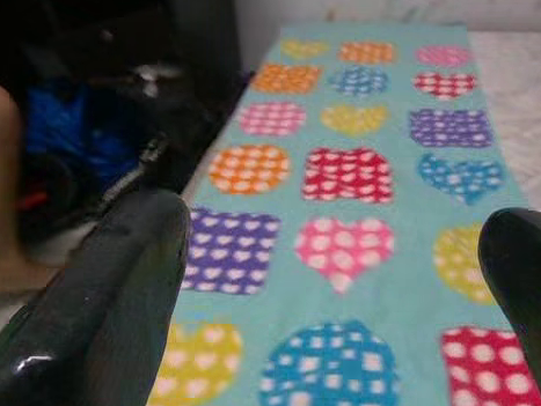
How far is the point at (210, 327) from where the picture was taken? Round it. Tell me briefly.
Along the camera's viewing axis, the point at (210, 327) is 0.52 metres out.
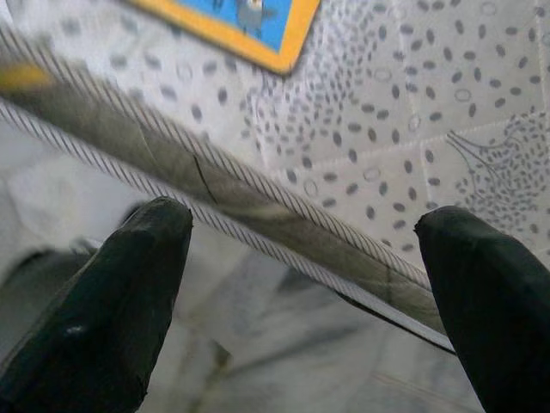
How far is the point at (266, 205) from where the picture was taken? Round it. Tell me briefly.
Along the camera's viewing axis, the point at (266, 205) is 0.22 metres out.
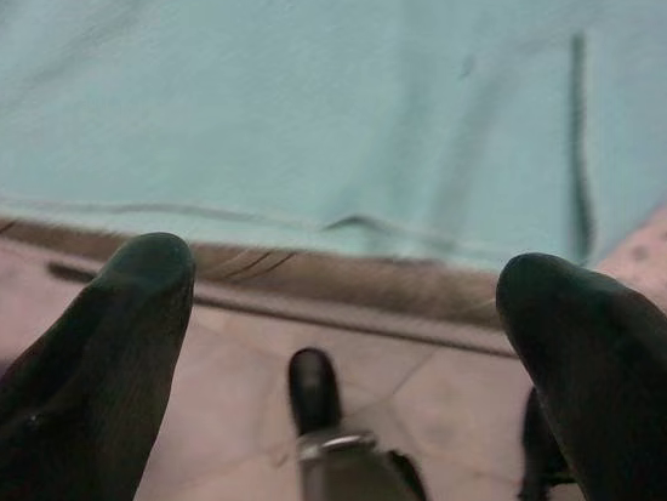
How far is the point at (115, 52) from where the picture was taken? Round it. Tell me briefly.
Along the camera's viewing axis, the point at (115, 52) is 0.24 metres out.
